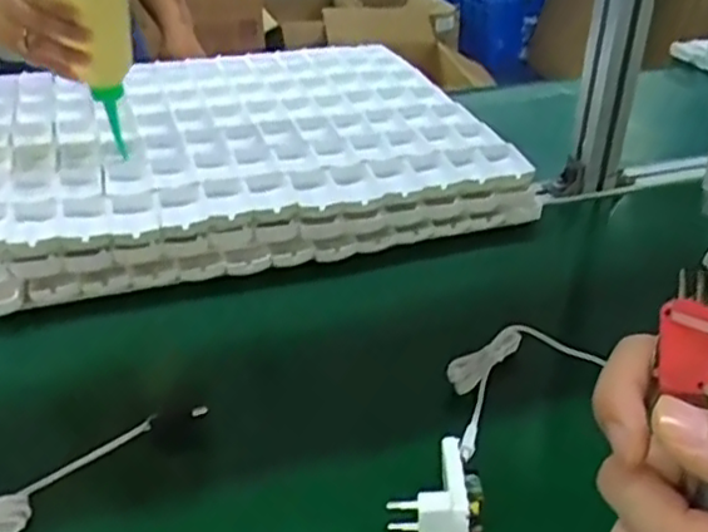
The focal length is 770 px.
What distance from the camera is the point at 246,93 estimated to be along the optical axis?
917mm

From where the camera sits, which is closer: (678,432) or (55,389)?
(678,432)

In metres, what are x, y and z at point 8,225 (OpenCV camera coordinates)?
(-0.285, -0.034, 0.645)

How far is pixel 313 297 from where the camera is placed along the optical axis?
70.3 centimetres

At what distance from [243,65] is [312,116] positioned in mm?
230

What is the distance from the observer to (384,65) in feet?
3.38

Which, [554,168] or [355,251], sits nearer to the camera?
[355,251]

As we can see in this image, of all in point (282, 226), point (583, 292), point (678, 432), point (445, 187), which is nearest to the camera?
point (678, 432)

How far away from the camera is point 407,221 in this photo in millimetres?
723

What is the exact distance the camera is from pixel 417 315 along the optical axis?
2.353ft

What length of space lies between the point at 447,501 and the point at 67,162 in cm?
51.6

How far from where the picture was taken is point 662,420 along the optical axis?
8.68 inches

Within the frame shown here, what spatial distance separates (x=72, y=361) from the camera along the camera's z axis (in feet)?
2.32

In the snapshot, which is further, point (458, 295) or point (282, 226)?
point (458, 295)

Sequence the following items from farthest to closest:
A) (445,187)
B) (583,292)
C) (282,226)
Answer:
(583,292) → (445,187) → (282,226)

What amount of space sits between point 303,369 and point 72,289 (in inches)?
8.56

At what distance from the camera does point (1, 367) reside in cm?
68.1

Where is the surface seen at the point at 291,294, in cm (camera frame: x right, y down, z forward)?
(-5.7, 2.6, 70.7)

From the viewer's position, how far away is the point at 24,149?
77.9 cm

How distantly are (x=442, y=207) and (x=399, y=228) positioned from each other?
46 millimetres

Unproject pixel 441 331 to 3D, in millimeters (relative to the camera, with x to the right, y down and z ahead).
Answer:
(83, 62, 726)

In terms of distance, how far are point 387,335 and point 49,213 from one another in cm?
30.8

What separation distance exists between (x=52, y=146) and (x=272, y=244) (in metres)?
0.27
